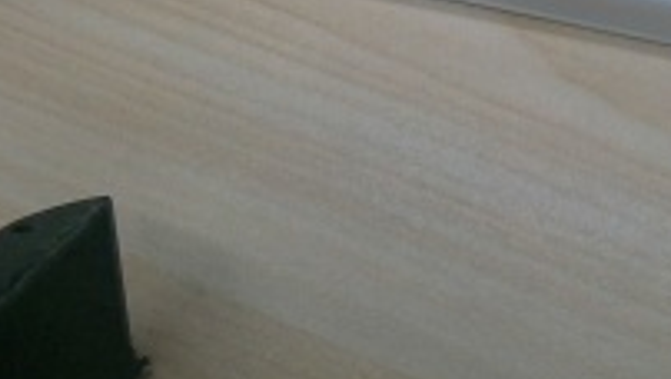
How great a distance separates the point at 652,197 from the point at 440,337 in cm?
3.8

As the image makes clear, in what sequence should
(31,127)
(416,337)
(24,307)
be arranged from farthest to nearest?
(31,127) → (416,337) → (24,307)

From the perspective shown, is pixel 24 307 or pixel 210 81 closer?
pixel 24 307

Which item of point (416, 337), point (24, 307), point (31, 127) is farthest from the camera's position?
point (31, 127)

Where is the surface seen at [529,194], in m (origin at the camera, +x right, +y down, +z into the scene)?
(0.029, 0.001, 0.106)

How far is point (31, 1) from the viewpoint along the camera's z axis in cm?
13.1

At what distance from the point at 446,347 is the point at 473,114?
0.123ft

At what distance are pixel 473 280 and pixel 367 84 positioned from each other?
0.037m

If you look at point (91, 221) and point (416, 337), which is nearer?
point (91, 221)

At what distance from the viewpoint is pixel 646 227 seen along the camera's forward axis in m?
0.101

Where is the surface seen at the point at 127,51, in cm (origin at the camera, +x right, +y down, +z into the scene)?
(-3.4, -2.3, 12.4)

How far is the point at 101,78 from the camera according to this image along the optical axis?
12.2 centimetres

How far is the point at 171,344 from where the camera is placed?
0.330 ft

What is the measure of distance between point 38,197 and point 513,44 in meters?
0.079

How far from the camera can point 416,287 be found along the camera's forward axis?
10.1cm

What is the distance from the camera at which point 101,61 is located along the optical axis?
124 mm

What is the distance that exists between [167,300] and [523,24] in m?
0.072

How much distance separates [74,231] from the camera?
75 mm

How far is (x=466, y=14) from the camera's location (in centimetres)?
12.1

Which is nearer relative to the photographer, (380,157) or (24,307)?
(24,307)

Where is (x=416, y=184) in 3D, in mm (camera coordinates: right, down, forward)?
(13, -1, 108)

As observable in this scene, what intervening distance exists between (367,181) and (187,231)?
0.090 feet

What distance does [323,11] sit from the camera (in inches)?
4.90
